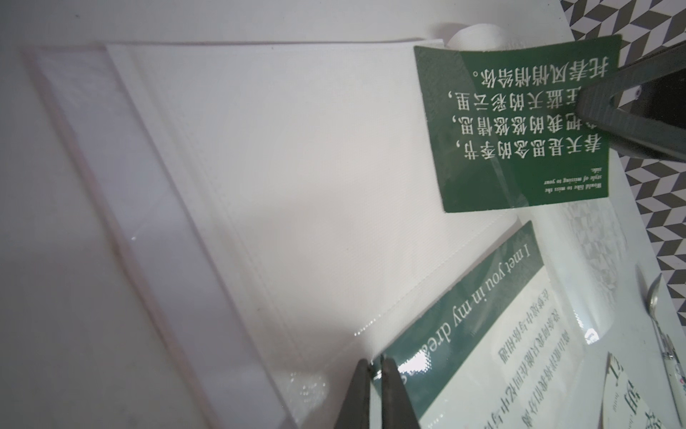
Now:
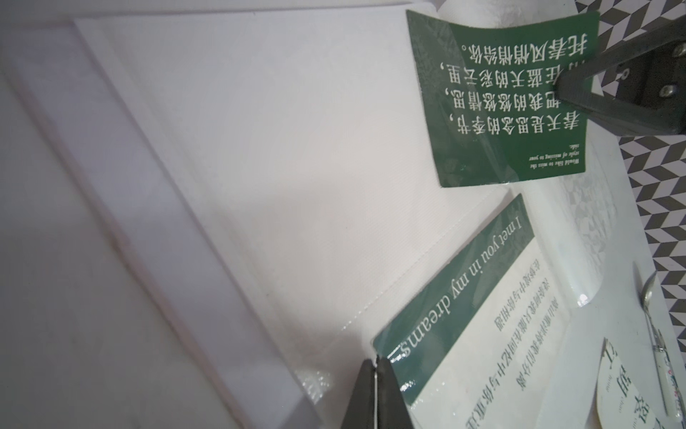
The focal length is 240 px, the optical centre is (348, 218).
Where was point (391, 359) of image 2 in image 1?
hidden
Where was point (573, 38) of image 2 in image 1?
moved
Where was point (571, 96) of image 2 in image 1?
moved
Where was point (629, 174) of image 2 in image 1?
[626, 167]
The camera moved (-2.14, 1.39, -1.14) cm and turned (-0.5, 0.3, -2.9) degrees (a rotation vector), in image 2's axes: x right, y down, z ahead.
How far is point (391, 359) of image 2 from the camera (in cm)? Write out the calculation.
Match in image 1: hidden, so can't triangulate
Depth ≈ 11.8 cm
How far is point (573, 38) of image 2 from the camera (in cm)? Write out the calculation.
Match in image 1: it moved, so can't triangulate
Depth ≈ 16.6 cm
